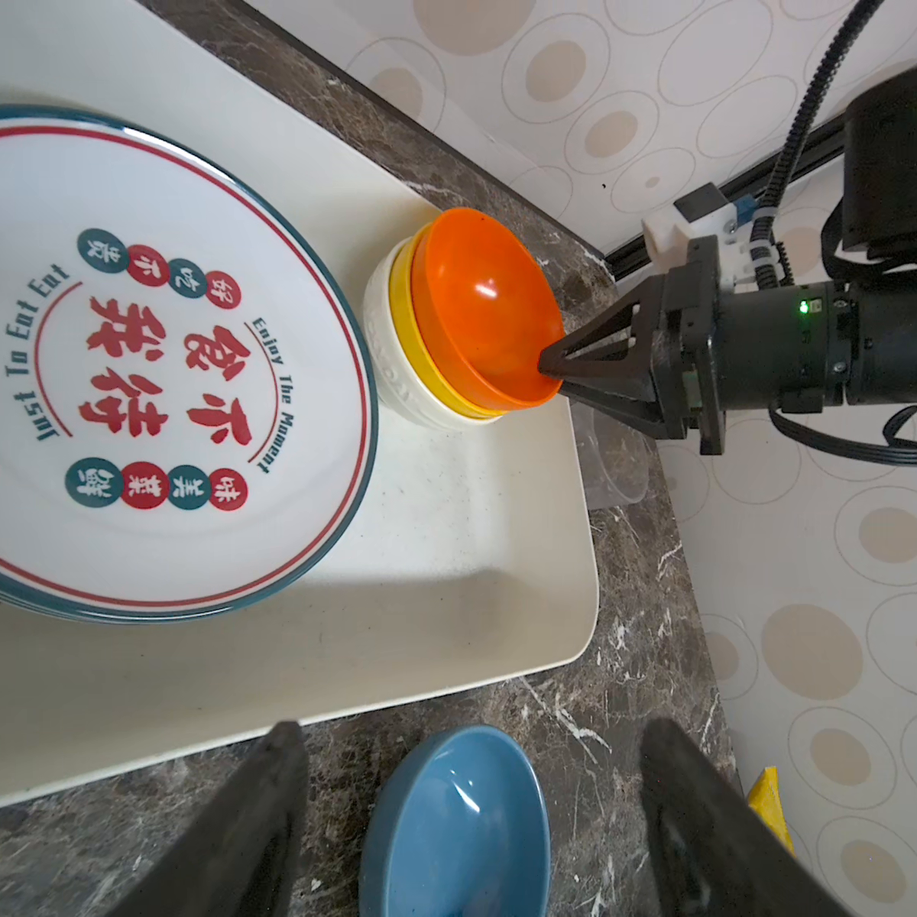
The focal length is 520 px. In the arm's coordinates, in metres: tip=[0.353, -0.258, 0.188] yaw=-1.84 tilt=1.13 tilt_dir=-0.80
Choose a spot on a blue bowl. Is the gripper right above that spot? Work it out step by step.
Blue bowl: at (456, 848)
Where the gripper would land: (228, 743)
Error right in the image: about 0.176 m
Error up in the image: about -0.058 m
Image right, in the arm's axes = (cos(yaw), sin(yaw)) = (cos(-1.84), sin(-1.84)) = (-0.266, -0.964)
Image up, in the arm's axes = (-sin(yaw), cos(yaw)) = (0.964, -0.266)
Move = error right * image right + error up * image up = 0.176 * (-0.266, -0.964) + (-0.058) * (0.964, -0.266) = (-0.103, -0.154) m
Target = tip + move = (0.353, -0.258) + (-0.103, -0.154) = (0.250, -0.412) m
Length of the move = sqrt((-0.103)^2 + (-0.154)^2) = 0.185 m
Lined up (within 0.02 m)? 0.185 >= 0.02, so no
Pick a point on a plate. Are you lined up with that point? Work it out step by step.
Plate: at (74, 348)
Where the gripper would land: (228, 743)
Error right in the image: about -0.060 m
Error up in the image: about 0.130 m
Image right, in the arm's axes = (cos(yaw), sin(yaw)) = (cos(-1.84), sin(-1.84)) = (-0.266, -0.964)
Image up, in the arm's axes = (-sin(yaw), cos(yaw)) = (0.964, -0.266)
Move = error right * image right + error up * image up = -0.060 * (-0.266, -0.964) + 0.130 * (0.964, -0.266) = (0.141, 0.023) m
Target = tip + move = (0.353, -0.258) + (0.141, 0.023) = (0.494, -0.235) m
Length of the move = sqrt(0.141^2 + 0.023^2) = 0.143 m
Lined up (within 0.02 m)? 0.143 >= 0.02, so no
